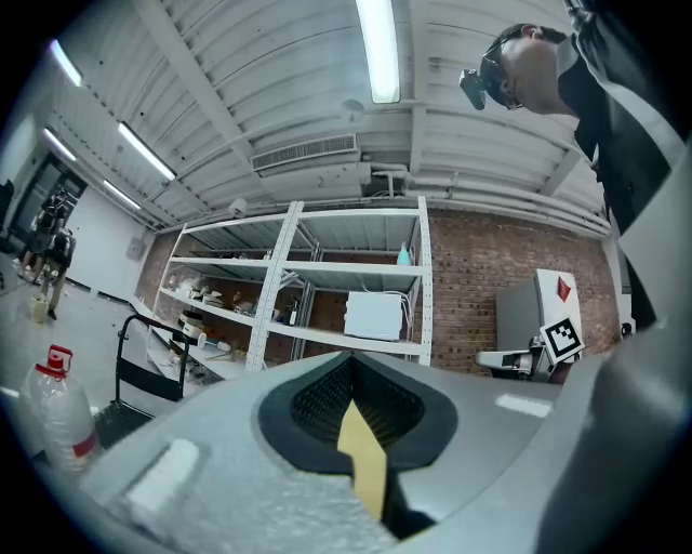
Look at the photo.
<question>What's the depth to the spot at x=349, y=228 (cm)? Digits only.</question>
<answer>130.3</answer>
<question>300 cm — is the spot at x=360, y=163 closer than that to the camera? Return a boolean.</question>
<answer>true</answer>
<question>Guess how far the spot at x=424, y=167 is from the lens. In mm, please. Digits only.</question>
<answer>1600</answer>
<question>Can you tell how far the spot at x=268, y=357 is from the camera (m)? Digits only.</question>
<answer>1.475</answer>
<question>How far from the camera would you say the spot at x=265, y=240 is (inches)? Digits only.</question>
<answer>67.4</answer>
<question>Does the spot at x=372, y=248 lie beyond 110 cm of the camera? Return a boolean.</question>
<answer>true</answer>
